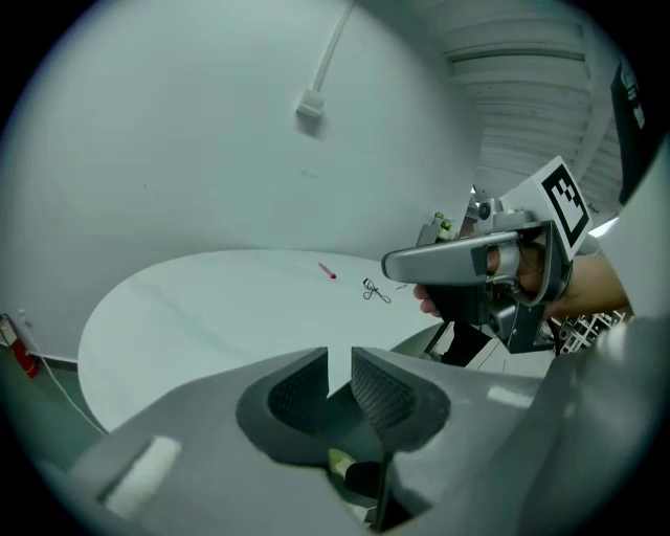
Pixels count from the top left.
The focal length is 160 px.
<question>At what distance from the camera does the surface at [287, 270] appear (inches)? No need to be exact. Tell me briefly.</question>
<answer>Along the camera's viewing axis, the surface at [287, 270] is 19 inches out.</answer>
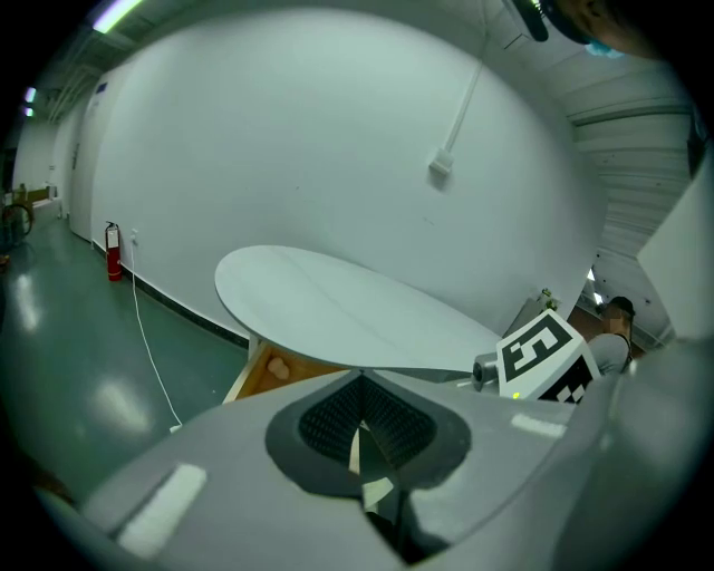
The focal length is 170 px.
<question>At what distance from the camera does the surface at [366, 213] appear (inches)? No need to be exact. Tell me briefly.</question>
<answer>Along the camera's viewing axis, the surface at [366, 213] is 27 inches out.</answer>
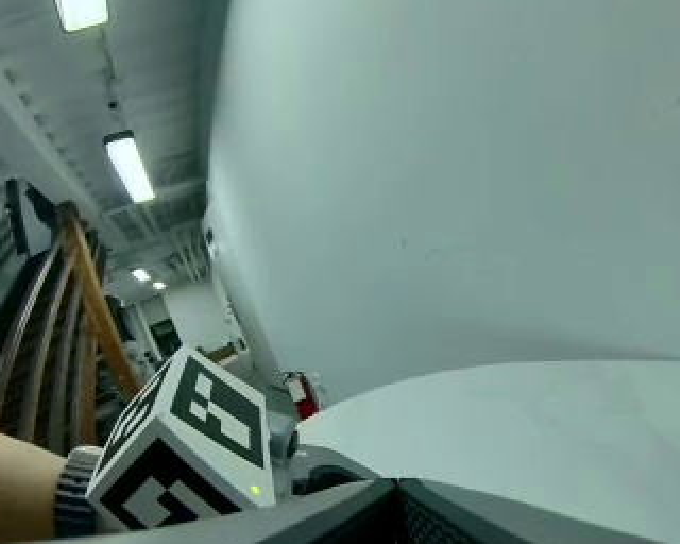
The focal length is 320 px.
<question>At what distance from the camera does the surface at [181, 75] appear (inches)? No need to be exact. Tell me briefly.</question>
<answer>Along the camera's viewing axis, the surface at [181, 75] is 81 inches out.</answer>
